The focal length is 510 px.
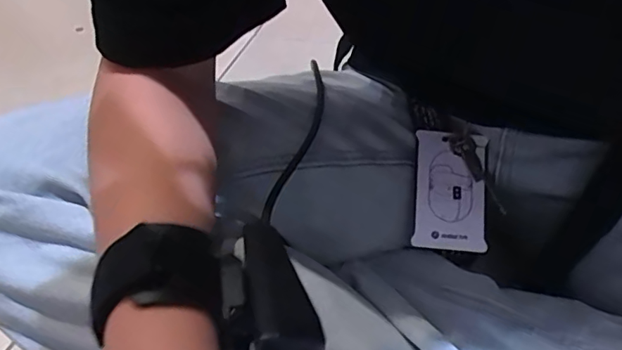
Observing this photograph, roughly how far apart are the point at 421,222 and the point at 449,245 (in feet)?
0.08

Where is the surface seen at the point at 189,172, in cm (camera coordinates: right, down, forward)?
(-5.6, -0.1, 23.6)

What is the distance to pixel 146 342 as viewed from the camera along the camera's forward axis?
0.18 m

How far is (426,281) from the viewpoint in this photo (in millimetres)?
345

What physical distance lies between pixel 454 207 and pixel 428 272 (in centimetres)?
5.0

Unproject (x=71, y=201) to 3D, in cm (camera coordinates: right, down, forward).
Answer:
(-12.0, 1.3, 25.6)

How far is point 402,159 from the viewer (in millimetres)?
373

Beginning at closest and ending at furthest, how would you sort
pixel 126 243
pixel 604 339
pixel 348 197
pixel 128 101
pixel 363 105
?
pixel 126 243 < pixel 128 101 < pixel 604 339 < pixel 348 197 < pixel 363 105

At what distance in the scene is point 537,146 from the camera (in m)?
0.35

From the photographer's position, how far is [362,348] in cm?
29.3

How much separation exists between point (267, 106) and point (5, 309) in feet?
0.64

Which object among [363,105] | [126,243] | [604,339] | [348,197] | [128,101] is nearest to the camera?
[126,243]

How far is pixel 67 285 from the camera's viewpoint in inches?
9.71

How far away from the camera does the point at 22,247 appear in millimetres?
248

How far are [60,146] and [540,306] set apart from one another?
0.944 feet

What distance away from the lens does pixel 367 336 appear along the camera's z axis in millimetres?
298

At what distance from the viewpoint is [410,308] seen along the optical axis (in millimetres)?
323

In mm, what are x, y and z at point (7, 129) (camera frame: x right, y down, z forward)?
(-161, -24, 272)

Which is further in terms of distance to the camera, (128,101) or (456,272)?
(456,272)

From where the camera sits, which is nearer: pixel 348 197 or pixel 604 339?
pixel 604 339

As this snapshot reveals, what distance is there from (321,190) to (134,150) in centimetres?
13.5

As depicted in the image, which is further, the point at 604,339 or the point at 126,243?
the point at 604,339

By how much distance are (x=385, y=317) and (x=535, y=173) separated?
5.84 inches
